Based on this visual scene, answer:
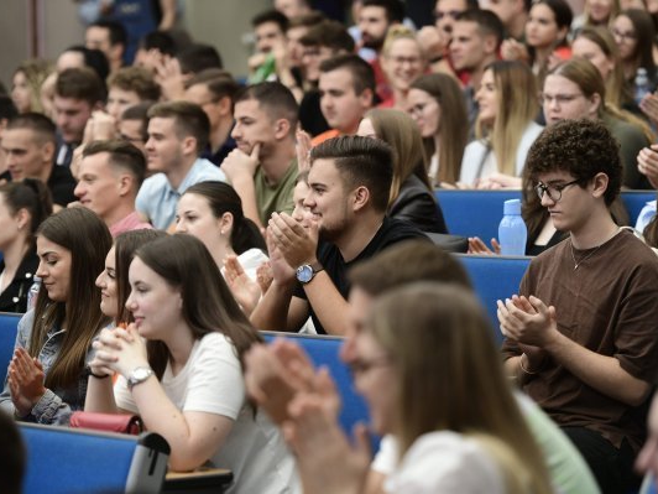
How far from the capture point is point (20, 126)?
12162 mm

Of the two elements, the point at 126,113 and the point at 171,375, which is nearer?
the point at 171,375

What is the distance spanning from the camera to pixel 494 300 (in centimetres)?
719

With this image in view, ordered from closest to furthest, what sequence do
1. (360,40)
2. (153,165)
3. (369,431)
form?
(369,431) → (153,165) → (360,40)

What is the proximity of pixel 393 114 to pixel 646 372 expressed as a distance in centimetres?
331

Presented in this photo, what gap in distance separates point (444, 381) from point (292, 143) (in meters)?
7.46

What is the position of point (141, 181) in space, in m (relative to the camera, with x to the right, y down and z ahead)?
(-0.88, -0.31, 10.64)

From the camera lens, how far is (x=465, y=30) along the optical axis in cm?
1349

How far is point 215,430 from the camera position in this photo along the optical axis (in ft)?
18.7

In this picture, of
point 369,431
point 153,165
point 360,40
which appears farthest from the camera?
point 360,40

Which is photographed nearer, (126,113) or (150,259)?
(150,259)

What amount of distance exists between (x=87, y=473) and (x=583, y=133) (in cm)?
205

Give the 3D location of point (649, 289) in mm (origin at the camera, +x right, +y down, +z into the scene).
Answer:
(885, 116, 6251)

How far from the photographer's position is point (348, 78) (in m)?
11.8

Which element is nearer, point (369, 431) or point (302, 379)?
point (302, 379)

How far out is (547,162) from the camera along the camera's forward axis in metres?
6.59

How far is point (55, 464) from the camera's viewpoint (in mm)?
5373

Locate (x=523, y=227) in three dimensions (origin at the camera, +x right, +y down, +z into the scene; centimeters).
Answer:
(72, -7, 834)

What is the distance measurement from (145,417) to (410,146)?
3.67 metres

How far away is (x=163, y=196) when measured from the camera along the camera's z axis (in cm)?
1076

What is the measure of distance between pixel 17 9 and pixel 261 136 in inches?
388

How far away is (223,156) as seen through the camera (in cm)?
1241

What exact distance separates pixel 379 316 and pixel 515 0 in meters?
11.7
